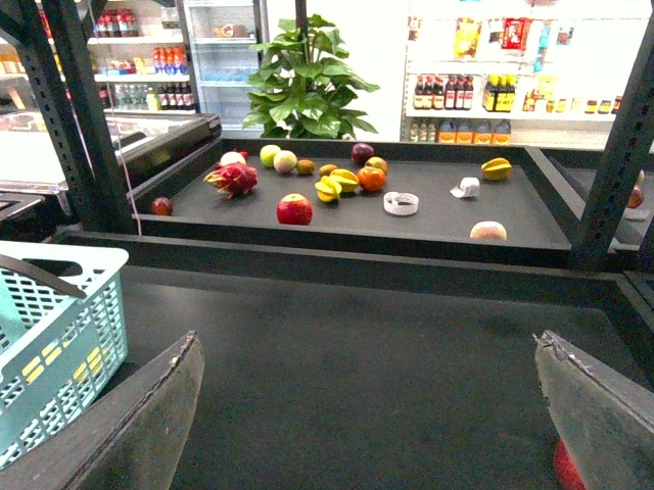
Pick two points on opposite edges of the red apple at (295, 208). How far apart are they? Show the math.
Physical span ≈ 8.8 cm
Edges: (277, 208), (312, 208)
Span in pixels = 312 - 277 = 35 px
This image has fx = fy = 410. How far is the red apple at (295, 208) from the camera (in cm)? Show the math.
Depth = focal length * physical span / span in pixels = 410 * 8.8 / 35 = 103.1 cm
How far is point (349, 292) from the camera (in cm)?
82.2
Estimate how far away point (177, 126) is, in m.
1.439
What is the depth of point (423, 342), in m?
0.699
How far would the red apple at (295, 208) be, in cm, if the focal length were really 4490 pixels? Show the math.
Depth = focal length * physical span / span in pixels = 4490 * 8.8 / 35 = 1128.9 cm
